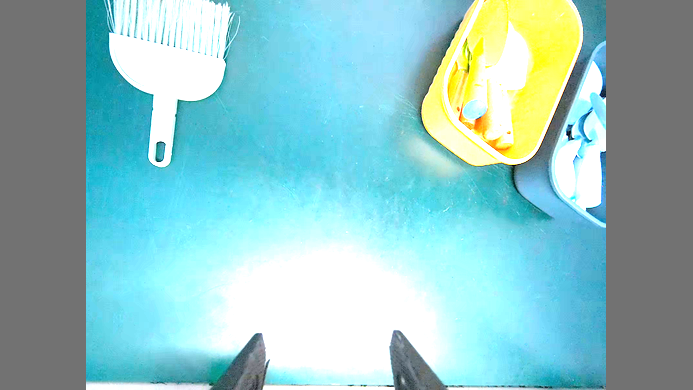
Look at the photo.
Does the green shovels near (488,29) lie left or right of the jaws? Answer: right
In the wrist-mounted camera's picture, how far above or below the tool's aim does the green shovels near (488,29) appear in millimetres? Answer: 158 up
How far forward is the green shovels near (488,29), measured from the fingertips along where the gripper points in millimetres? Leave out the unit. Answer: 324
